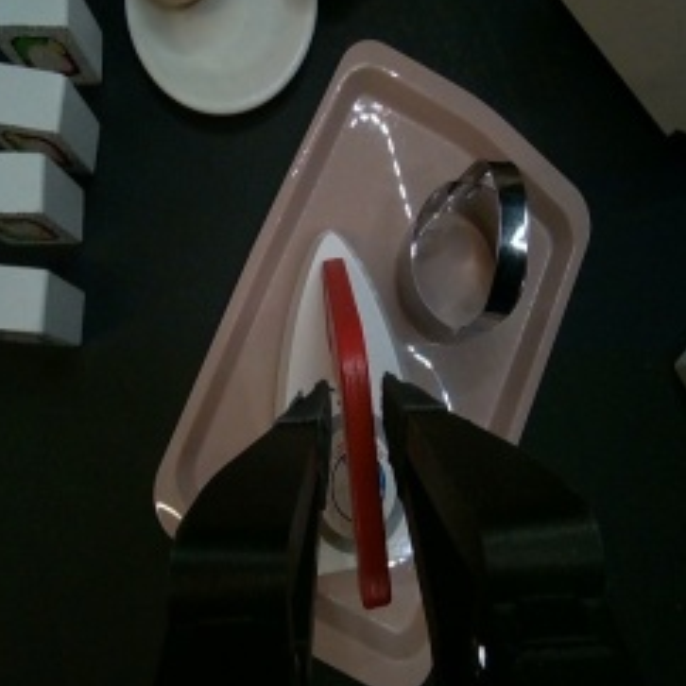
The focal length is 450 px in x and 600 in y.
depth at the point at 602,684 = 6.3 centimetres.
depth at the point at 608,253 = 26.2 centimetres.
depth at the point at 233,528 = 7.3 centimetres.
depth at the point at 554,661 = 6.5 centimetres.
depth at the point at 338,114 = 24.7 centimetres.
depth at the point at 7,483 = 22.0 centimetres.
